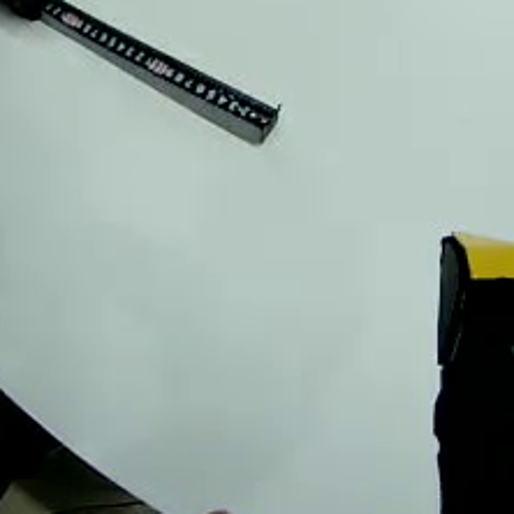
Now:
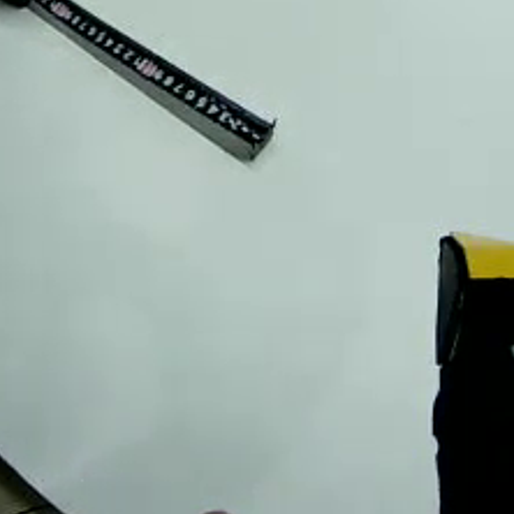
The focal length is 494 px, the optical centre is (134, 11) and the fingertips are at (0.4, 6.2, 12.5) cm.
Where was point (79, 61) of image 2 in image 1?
[91, 65]
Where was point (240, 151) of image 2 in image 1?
[249, 134]
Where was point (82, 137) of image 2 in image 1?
[101, 134]
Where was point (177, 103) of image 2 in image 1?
[188, 96]
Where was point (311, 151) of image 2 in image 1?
[313, 143]
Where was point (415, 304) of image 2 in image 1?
[416, 294]
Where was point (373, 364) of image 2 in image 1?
[376, 353]
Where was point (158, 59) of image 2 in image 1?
[168, 58]
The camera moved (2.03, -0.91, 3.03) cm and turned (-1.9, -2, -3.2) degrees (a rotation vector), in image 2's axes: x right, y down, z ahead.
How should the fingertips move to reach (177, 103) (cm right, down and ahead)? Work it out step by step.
Same point in image 1: (188, 96)
Lens distortion: small
With the camera's turn undone = (188, 96) rotated by (1.9, 2, 3.2) degrees = (201, 83)
Disparity in x = 201 - 177 = 24 px
Pixels from centre = 201 - 134 = 67 px
Depth = (focal length · move right - pixels from centre · move ahead) / disparity = (494 · 2.03 - 67 · 3.03) / 24 = (1002.82 - 203.01) / 24 = 799.81 / 24 = 33.3 cm
Right of the camera = (x - centre x) · depth / focal length = (177 - 134) · 33.3 / 494 = 2.9 cm
Down from the camera = (y - centre y) · depth / focal length = (103 - 11) · 33.3 / 494 = 6.2 cm
From the fingertips = (right, down, depth) - fingertips = (2.9, 6.2, 33.3) - (0.4, 6.2, 12.5) = (2.5, 0.0, 20.8) cm
Would the fingertips close on that exact spot? no
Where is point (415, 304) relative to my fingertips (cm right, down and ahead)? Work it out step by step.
Same point in image 1: (416, 294)
Lens distortion: too large to triangulate
Depth by eye ≈ 22.1 cm
Right of the camera ≈ 16.8 cm
Down from the camera ≈ 17.5 cm
From the fingertips = (right, down, depth) - fingertips = (16.8, 17.5, 22.1) - (0.4, 6.2, 12.5) = (16.4, 11.3, 9.6) cm
Would the fingertips close on that exact spot? no
